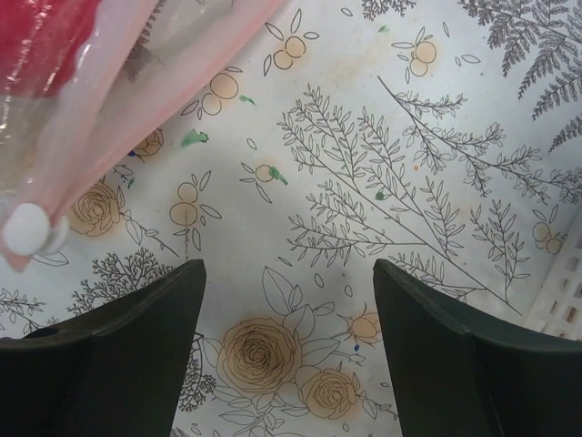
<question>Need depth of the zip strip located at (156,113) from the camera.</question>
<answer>16.1 cm</answer>
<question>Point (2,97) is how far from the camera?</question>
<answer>13.2 cm</answer>
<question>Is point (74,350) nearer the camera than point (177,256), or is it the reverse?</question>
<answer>point (74,350)</answer>
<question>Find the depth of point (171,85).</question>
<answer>16.0 cm</answer>
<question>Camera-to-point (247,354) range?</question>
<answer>17.4 cm</answer>
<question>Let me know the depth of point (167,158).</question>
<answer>16.3 cm</answer>
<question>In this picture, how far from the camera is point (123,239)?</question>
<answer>16.5 cm</answer>
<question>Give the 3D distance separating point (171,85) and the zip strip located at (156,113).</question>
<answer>1.4 cm</answer>
